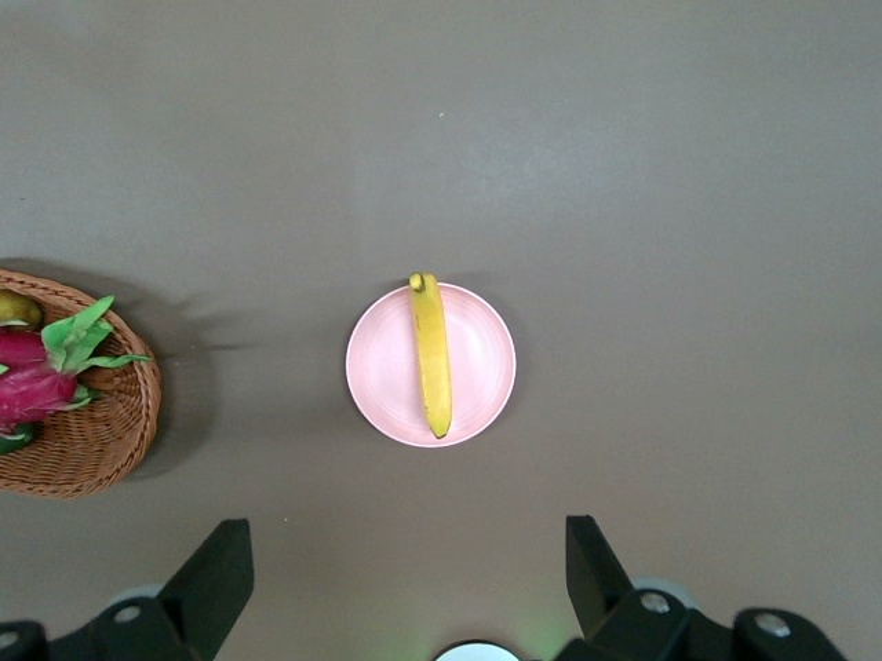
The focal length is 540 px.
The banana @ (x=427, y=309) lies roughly forty-three centimetres from the fingertips.
